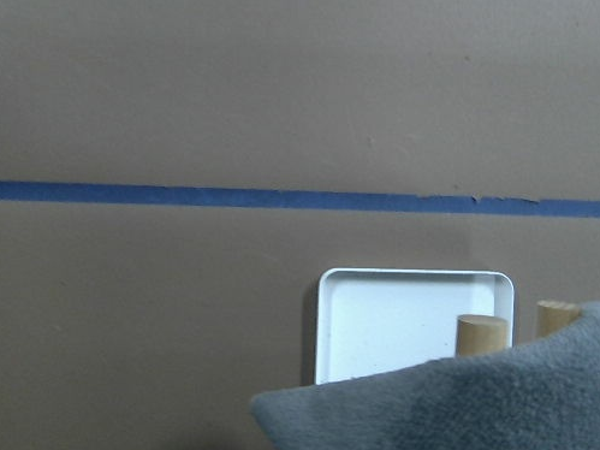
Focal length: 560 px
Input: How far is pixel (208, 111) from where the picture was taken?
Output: Its depth is about 29.2 cm.
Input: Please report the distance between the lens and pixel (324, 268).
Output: Depth: 29.7 cm.
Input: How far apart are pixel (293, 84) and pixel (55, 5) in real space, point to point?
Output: roughly 12.5 cm
